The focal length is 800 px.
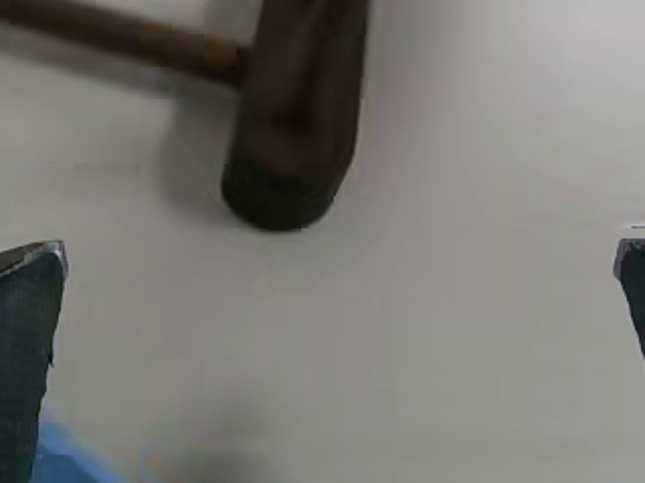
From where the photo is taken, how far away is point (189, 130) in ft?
0.588

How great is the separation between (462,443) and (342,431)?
0.022 metres

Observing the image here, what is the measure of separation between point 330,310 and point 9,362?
0.285 ft

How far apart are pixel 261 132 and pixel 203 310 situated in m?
0.039

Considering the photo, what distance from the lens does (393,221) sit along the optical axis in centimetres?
17.7

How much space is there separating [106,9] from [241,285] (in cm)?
7.9

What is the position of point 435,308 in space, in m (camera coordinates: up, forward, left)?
(-0.014, 0.166, -0.023)

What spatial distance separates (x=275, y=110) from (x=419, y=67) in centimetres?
5.6

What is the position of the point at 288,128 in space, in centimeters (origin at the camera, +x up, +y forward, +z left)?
(2.4, 16.7, 0.7)

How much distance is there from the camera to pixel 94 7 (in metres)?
0.186

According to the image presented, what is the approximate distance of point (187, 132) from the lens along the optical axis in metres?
0.179

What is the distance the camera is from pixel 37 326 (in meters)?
0.090

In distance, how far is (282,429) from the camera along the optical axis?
0.144 m

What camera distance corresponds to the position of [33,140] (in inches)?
6.62

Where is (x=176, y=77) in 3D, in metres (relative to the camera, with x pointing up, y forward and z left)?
(0.039, 0.187, 0.035)

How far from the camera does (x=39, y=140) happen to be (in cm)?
16.8

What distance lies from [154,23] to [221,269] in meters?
0.067

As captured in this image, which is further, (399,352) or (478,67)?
(478,67)

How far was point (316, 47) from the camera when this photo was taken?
0.169 metres

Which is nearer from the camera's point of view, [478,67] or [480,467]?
[480,467]
